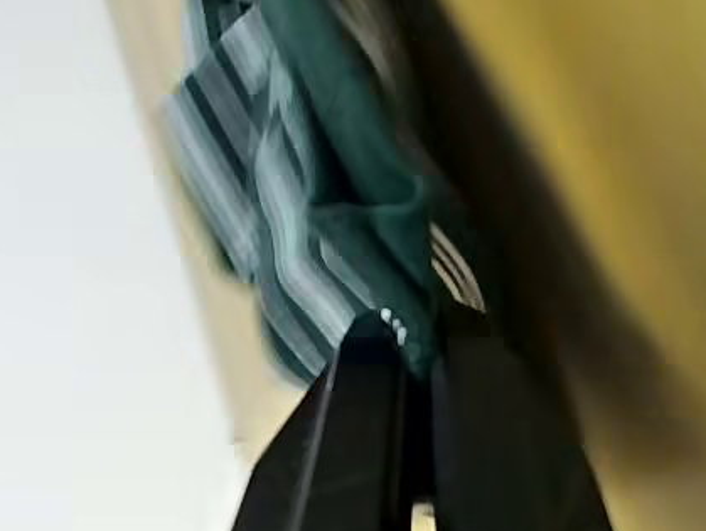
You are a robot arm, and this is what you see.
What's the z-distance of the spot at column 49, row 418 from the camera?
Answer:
It's about 56.1 cm away.
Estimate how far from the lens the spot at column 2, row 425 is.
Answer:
55.1 cm from the camera.
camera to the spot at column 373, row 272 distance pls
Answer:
The depth is 8.6 cm.
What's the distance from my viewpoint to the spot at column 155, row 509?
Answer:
Estimated at 57.9 cm.
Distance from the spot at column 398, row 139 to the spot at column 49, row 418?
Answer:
Just about 58.7 cm.
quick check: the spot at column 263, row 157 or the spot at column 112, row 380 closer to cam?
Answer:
The spot at column 263, row 157 is the nearer one.
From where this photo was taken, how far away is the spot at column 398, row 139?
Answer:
Close to 10.4 cm.
